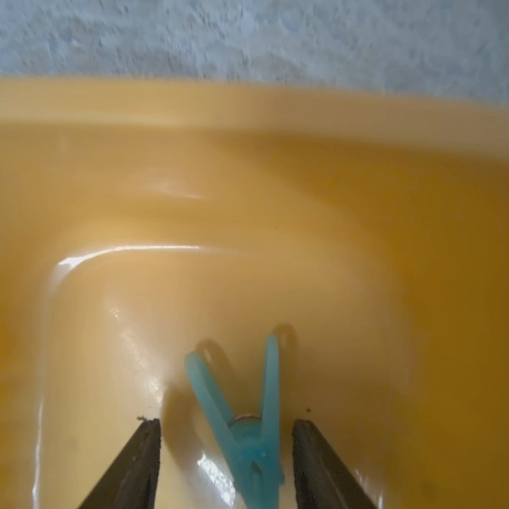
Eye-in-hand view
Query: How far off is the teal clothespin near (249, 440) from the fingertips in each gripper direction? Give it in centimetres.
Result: I can touch the teal clothespin near (249, 440) with my fingertips by moving 0.7 centimetres to the right, 0.2 centimetres down and 0.1 centimetres back.
